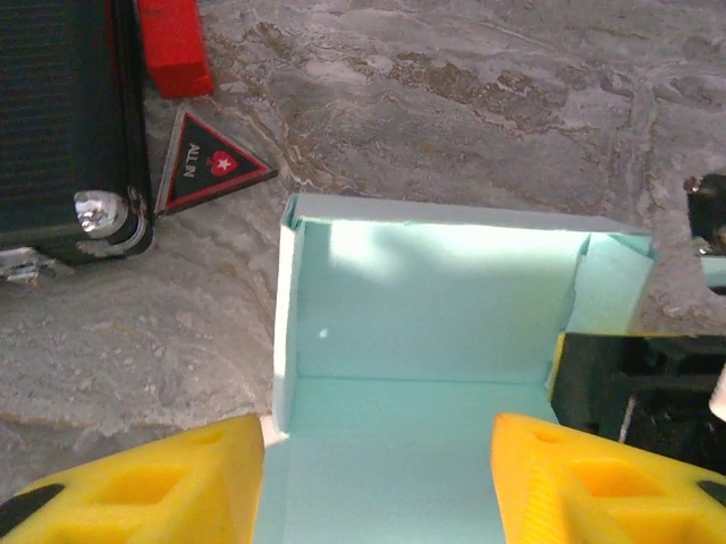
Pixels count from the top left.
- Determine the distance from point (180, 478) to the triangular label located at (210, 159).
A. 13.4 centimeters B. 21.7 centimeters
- B
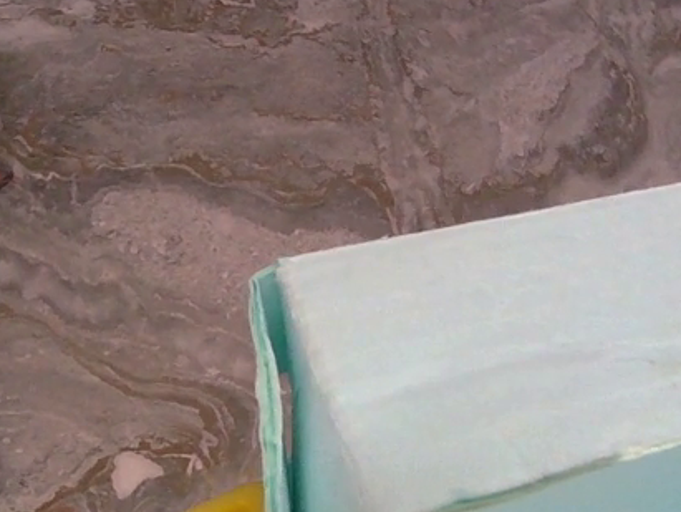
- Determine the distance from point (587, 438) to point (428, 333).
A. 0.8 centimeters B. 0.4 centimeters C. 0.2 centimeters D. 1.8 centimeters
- D
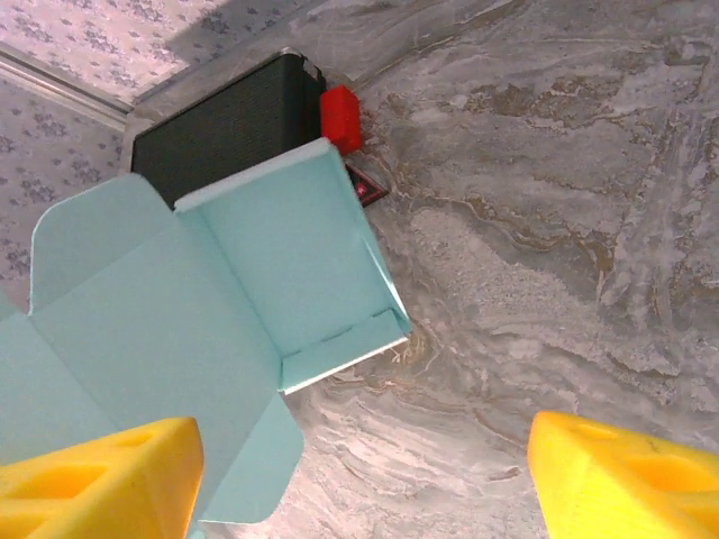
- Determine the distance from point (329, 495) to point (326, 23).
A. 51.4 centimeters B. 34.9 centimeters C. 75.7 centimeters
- A
